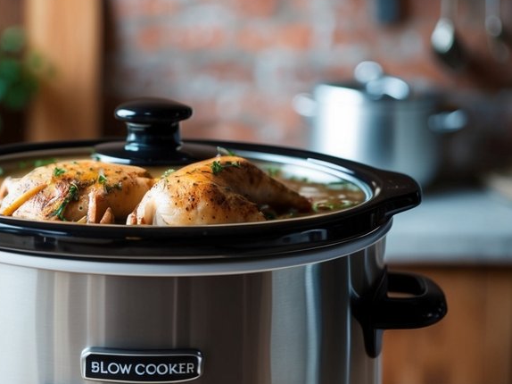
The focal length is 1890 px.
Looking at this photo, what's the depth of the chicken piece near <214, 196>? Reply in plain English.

Along the camera's viewing axis, the chicken piece near <214, 196> is 1.30 m out.

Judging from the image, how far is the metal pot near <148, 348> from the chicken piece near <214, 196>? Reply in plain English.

Between the metal pot near <148, 348> and the chicken piece near <214, 196>, the distance is 0.12 m.

